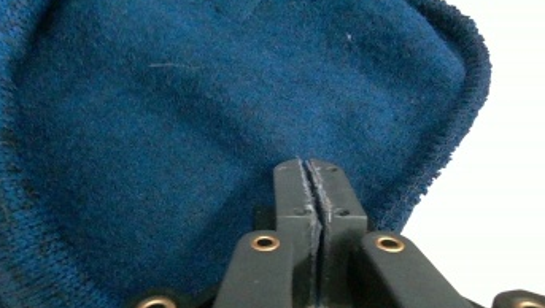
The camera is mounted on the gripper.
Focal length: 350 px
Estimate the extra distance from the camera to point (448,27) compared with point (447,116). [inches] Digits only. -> 1.2
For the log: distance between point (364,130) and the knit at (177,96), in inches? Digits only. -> 2.5
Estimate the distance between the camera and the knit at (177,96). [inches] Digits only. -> 4.4
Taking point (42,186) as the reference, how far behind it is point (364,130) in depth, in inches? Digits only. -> 1.0
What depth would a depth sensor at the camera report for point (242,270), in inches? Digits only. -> 2.5
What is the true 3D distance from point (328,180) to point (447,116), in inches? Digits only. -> 2.6
